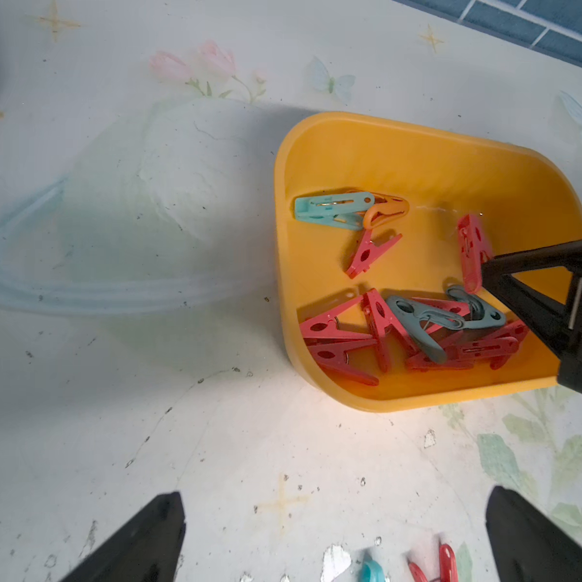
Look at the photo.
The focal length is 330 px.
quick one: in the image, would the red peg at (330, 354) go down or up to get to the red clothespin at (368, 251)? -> up
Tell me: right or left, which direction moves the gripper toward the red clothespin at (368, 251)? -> right
